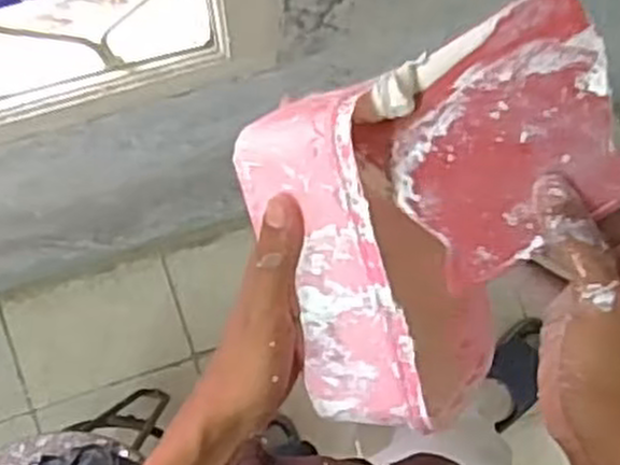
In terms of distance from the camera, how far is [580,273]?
0.360m

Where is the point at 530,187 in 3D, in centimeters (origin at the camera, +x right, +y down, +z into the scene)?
(10.3, -2.0, 39.4)

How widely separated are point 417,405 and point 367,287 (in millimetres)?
68

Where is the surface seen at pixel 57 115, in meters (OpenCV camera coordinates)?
(-0.245, -0.111, 0.850)

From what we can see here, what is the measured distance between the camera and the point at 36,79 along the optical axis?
2.694ft

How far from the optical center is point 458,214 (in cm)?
40.4

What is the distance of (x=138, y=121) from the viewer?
0.940 meters

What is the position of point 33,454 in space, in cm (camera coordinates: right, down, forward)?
(-34.4, 27.9, 104.4)

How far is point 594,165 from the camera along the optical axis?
1.276 feet

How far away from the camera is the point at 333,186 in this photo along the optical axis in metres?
0.402

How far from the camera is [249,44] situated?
2.677 feet

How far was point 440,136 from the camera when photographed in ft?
1.336

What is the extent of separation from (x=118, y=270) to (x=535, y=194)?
127.9 centimetres

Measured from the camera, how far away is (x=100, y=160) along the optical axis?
40.16 inches

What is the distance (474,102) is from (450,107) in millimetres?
11
